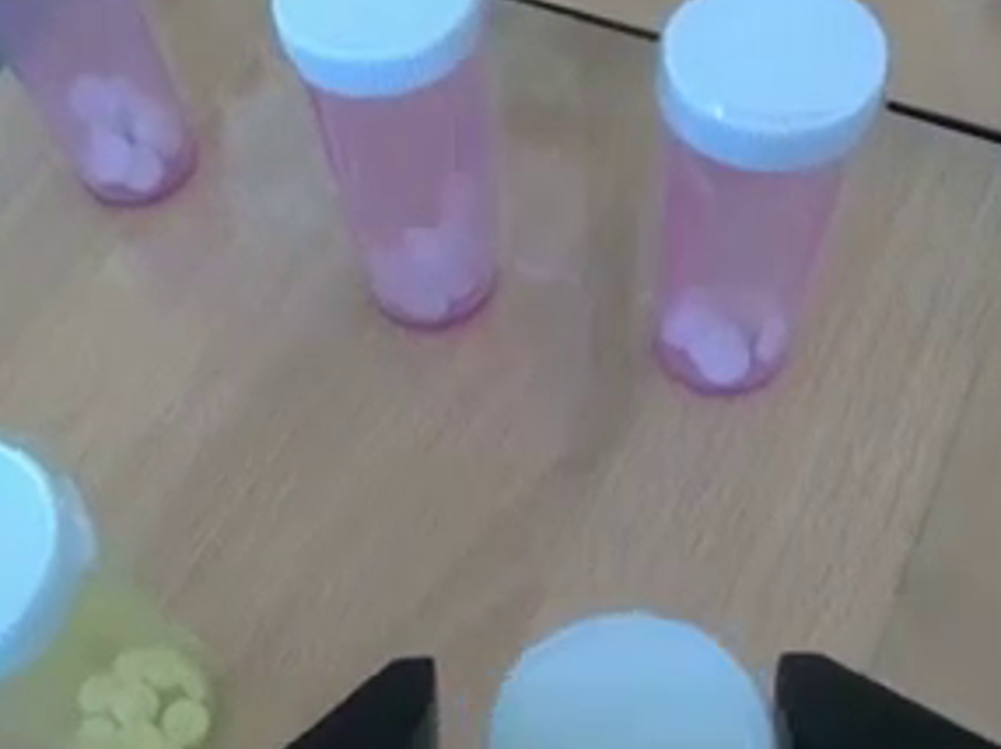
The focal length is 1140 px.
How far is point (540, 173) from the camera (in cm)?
20.9
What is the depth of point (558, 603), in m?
0.173
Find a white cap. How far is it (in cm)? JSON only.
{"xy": [775, 43], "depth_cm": 13.6}
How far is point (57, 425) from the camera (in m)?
0.193
